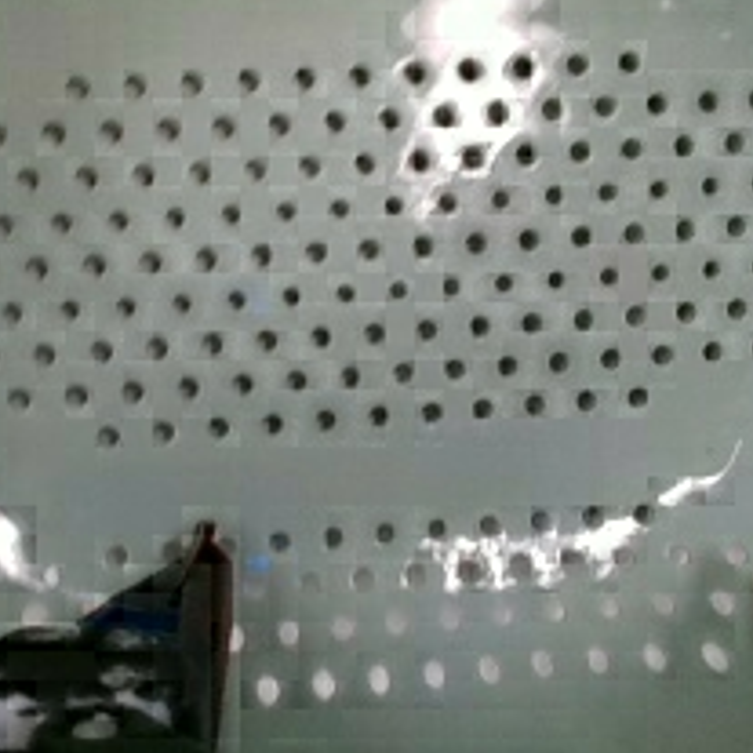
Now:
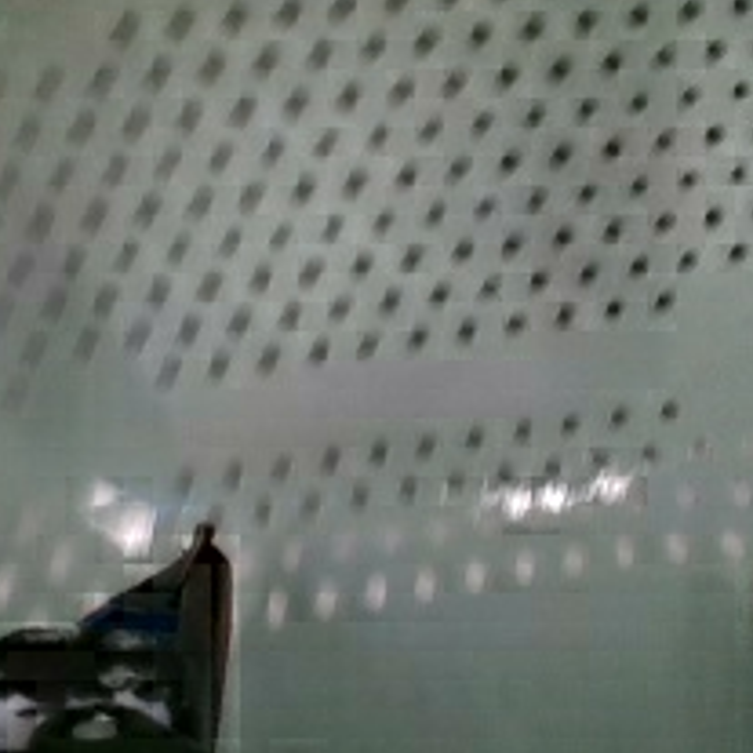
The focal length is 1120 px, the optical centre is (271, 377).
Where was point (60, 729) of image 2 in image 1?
on the gripper
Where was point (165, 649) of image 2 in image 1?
on the gripper
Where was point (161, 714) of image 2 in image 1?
on the gripper
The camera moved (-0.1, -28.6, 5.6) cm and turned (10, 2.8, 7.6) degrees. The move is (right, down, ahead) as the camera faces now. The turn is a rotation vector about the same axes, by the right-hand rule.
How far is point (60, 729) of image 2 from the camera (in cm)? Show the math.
Match in image 1: it moves with the camera, so can't triangulate
Estimated depth ≈ 10.3 cm
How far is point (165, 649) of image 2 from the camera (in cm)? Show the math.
Match in image 1: it moves with the camera, so can't triangulate
Estimated depth ≈ 12.1 cm
